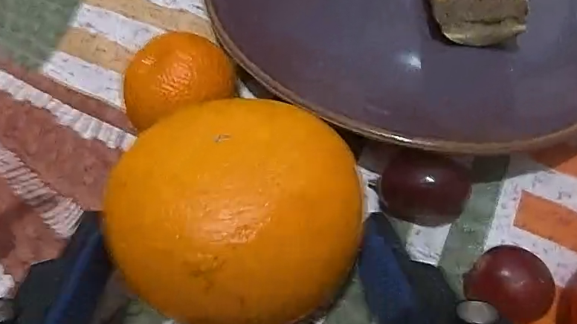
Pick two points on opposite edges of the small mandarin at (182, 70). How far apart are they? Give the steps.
Physical size ≈ 3.4 cm
Edges: (122, 94), (225, 54)
Size in pixels = √((225 - 122)² + (94 - 54)²) = 110 px
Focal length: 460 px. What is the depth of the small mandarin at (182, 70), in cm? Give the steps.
Distance from the camera = focal length · physical size / size in pixels = 460 · 3.4 / 110 = 14.2 cm
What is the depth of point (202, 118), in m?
0.106
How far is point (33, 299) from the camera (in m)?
0.077
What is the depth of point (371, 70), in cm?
15.6
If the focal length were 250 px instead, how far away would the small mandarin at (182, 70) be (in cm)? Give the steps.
Distance from the camera = focal length · physical size / size in pixels = 250 · 3.4 / 110 = 7.7 cm
